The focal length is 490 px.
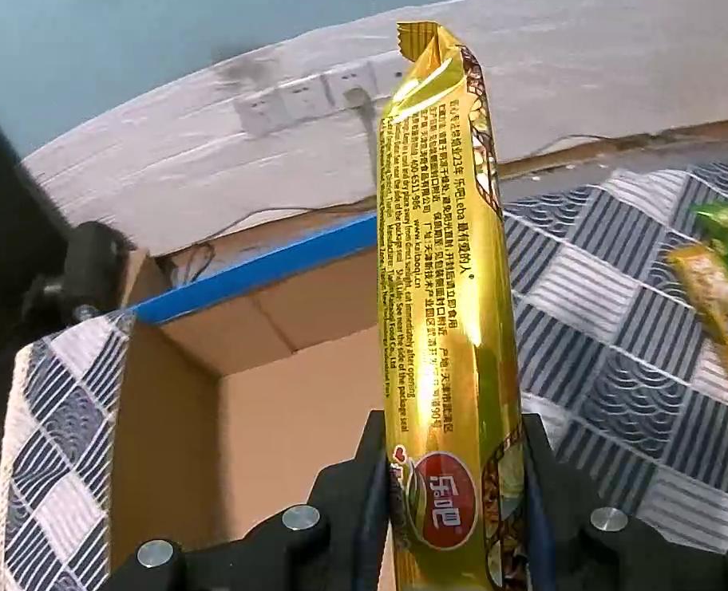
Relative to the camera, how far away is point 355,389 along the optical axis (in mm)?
382

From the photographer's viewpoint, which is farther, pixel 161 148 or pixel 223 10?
pixel 161 148

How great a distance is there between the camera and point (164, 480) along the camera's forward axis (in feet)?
1.039

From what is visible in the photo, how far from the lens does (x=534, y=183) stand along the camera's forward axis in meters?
0.956

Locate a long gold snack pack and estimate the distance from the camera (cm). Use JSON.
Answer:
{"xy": [449, 336], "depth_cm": 9.7}

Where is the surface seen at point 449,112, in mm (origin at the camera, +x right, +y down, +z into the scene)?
(19, -43, 108)

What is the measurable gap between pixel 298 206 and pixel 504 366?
0.965m

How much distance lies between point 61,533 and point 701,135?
133.8 cm

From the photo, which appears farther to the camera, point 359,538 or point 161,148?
point 161,148

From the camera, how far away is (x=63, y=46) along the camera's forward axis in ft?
2.202

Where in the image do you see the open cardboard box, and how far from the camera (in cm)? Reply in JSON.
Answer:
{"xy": [263, 391], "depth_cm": 40.8}

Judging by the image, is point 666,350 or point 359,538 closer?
point 359,538

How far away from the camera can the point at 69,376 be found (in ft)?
1.551

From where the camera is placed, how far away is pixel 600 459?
10.98 inches

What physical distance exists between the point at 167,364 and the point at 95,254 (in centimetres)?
68.6

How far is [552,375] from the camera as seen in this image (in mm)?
324

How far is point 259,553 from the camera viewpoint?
72 mm

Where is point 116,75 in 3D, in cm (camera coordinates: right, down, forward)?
(-46.0, -38.6, 74.0)

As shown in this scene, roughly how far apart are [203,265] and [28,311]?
41.9cm
